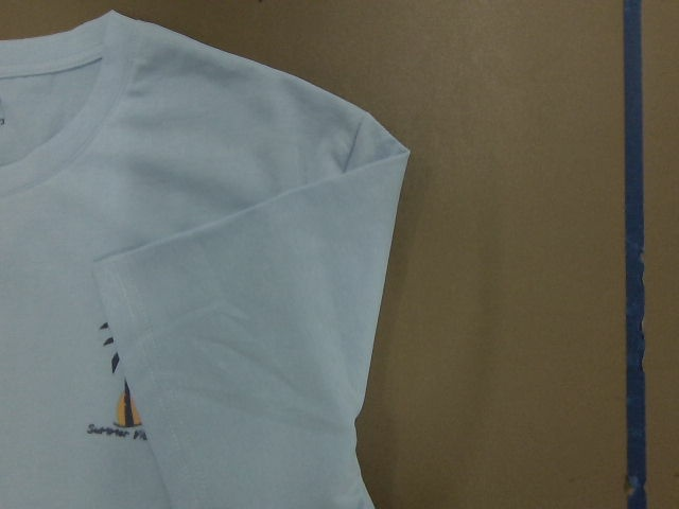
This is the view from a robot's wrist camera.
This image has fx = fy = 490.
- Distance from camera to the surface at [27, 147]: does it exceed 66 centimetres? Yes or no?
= no
